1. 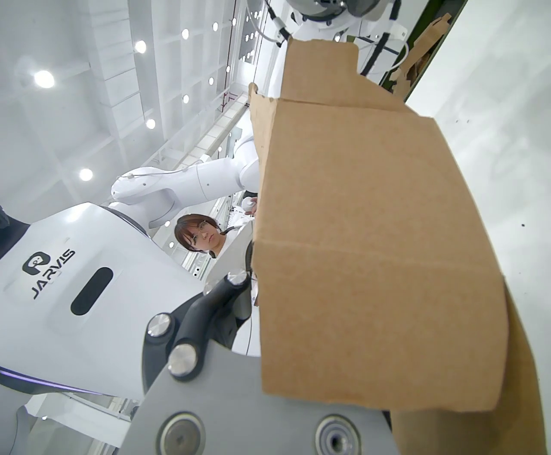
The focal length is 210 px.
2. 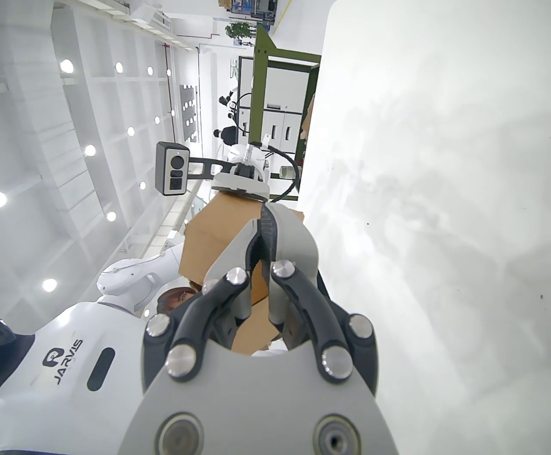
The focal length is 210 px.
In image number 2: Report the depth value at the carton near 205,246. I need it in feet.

In camera coordinates, the carton near 205,246 has a depth of 0.5 ft.

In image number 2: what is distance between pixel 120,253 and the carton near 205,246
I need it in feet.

The real-world distance between pixel 120,253 and the carton near 205,246 is approximately 19.6 ft.

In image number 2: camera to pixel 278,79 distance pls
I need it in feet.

The z-distance from the camera to pixel 278,79 is 3.5 ft.

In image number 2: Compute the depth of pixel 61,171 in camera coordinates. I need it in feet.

The camera is separated from pixel 61,171 by 11.8 ft.

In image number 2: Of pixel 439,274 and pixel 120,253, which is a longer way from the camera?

Between pixel 120,253 and pixel 439,274, the one that lies farther from the camera is pixel 120,253.

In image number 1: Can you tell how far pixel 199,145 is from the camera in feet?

The camera is separated from pixel 199,145 by 20.3 ft.

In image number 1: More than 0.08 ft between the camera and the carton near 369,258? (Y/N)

Y

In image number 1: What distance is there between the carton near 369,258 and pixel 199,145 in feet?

The vector from the carton near 369,258 to pixel 199,145 has a length of 22.4 ft.

